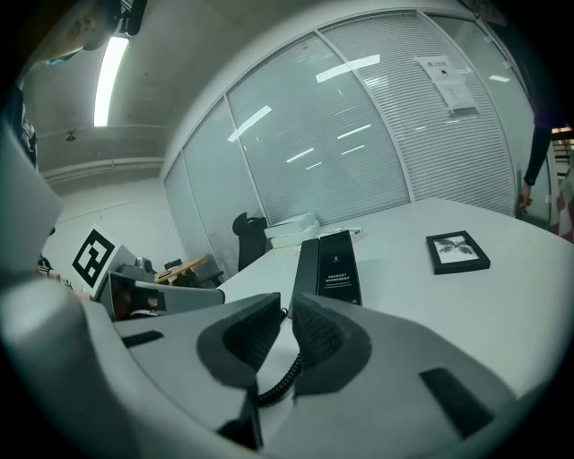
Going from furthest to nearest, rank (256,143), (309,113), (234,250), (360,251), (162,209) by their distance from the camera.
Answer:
1. (162,209)
2. (234,250)
3. (256,143)
4. (309,113)
5. (360,251)

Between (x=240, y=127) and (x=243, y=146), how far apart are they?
0.656 feet

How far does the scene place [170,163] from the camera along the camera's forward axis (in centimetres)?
178.9

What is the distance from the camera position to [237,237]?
1.435m

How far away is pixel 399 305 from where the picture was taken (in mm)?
161

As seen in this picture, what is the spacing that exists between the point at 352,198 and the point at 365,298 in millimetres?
771

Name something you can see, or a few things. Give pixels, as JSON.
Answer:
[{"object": "cord", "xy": [279, 381]}]

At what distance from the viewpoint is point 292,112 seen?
84.8 cm

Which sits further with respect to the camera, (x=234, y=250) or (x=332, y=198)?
(x=234, y=250)

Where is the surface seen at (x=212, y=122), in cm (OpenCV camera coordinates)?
(-87.4, -122.6, 121.3)

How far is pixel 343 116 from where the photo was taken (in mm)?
718

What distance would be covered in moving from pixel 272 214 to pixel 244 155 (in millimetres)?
612

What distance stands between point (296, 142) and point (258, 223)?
67.0 centimetres

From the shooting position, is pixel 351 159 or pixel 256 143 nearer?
pixel 351 159

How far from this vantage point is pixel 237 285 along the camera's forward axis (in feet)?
1.522

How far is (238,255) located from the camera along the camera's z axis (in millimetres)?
1512

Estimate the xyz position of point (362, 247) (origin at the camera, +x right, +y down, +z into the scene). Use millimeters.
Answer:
(246, 65, 408)

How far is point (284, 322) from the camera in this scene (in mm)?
229
